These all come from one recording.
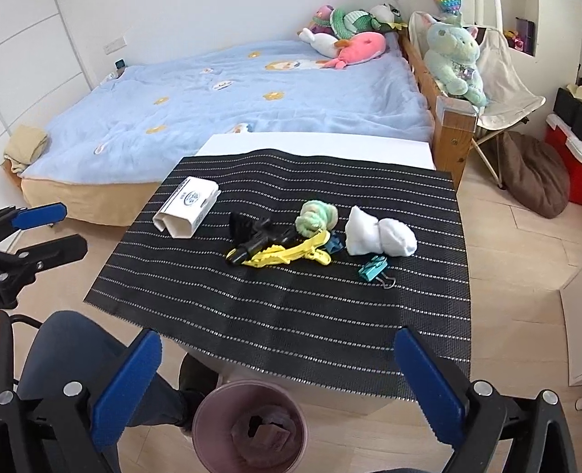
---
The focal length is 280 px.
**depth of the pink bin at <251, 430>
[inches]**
20.9

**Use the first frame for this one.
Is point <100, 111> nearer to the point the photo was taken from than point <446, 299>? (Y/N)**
N

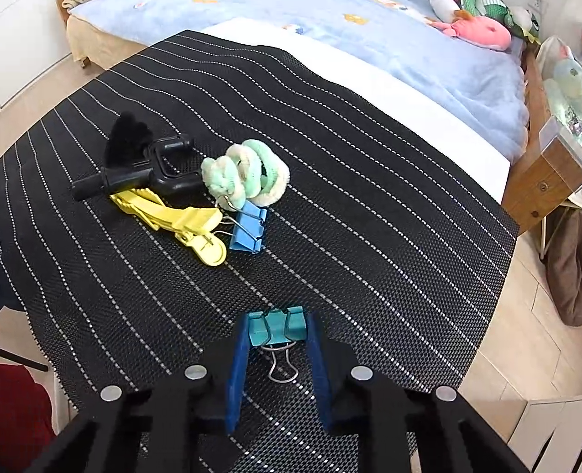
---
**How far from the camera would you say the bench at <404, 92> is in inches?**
9.3

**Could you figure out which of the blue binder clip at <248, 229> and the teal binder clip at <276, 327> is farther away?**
blue binder clip

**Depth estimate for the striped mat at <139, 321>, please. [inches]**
4.8

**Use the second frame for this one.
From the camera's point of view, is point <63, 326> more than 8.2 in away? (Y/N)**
N

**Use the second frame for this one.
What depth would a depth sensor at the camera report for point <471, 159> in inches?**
8.0

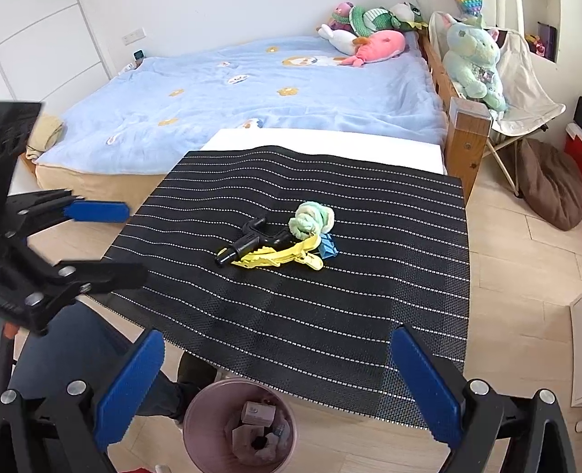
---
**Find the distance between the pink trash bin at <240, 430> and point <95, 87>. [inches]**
100.6

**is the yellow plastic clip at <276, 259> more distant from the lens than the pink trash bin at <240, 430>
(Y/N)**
N

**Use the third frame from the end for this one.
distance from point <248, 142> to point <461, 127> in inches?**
14.2

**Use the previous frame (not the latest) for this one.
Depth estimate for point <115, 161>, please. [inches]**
5.5

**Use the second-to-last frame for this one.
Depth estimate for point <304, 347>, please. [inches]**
4.9

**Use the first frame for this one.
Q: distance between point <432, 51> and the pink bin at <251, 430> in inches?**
55.7

